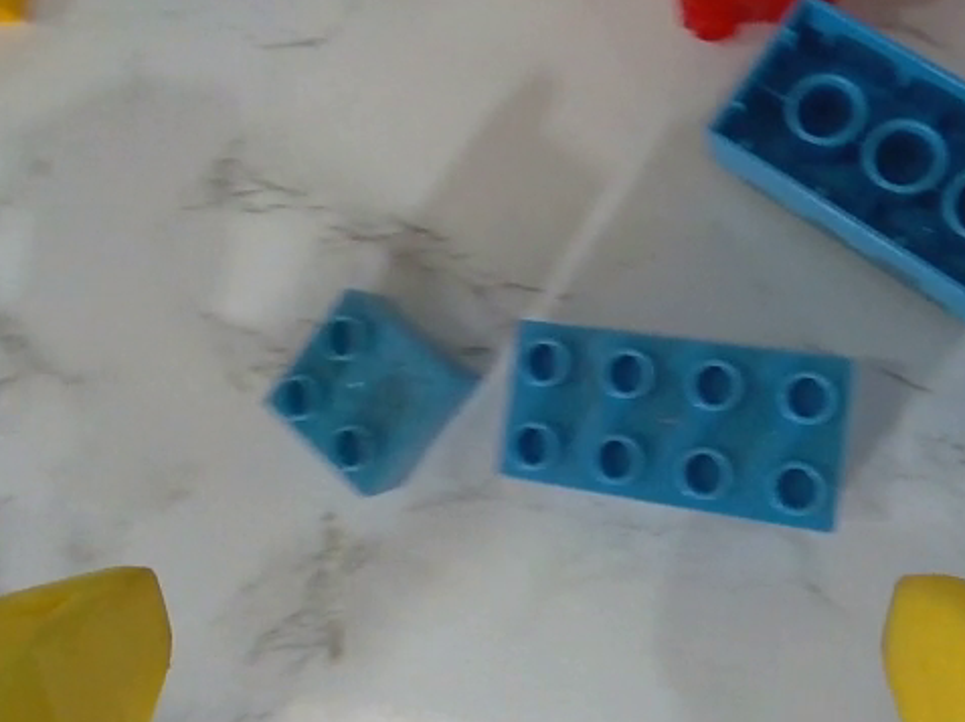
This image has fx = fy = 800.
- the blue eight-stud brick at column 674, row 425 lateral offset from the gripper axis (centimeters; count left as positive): -3
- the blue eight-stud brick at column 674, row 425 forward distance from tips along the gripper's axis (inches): 2
